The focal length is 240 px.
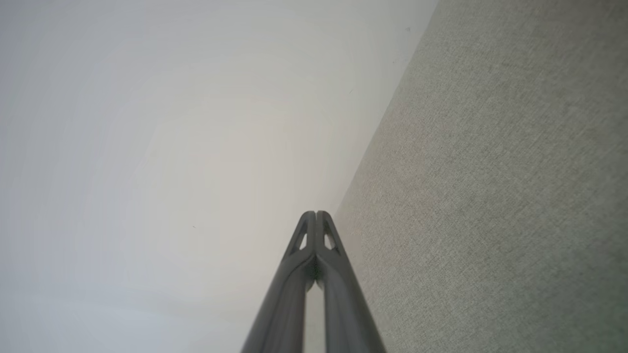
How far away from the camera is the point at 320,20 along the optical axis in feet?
1.560

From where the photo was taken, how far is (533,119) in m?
0.137

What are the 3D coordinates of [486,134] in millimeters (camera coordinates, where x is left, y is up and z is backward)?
(-120, 43, -165)

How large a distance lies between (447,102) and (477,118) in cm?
4.5

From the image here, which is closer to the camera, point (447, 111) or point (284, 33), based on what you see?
point (447, 111)

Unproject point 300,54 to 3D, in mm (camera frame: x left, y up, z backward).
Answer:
(28, 299, -503)

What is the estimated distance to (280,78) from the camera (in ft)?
1.699

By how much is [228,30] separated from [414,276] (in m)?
0.522

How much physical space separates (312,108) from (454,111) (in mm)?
398

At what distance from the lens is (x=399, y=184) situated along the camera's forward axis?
0.848 feet

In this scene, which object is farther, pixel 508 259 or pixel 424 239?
pixel 424 239

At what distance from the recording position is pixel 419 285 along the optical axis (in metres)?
0.194

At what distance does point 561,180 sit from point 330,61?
495mm

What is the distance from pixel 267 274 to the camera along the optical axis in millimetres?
779

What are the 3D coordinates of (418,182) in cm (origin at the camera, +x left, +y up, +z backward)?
(-9.8, 1.3, -22.6)

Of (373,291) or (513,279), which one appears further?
(373,291)

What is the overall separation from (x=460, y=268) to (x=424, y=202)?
6.5 cm

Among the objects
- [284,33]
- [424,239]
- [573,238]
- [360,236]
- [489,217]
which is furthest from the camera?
[284,33]

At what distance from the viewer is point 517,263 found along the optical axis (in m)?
0.131

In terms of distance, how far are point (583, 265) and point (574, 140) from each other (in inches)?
2.41

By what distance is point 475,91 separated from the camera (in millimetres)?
183

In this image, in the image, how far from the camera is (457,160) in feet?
0.607

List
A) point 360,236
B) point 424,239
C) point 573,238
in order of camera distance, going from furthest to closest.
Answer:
point 360,236 > point 424,239 > point 573,238
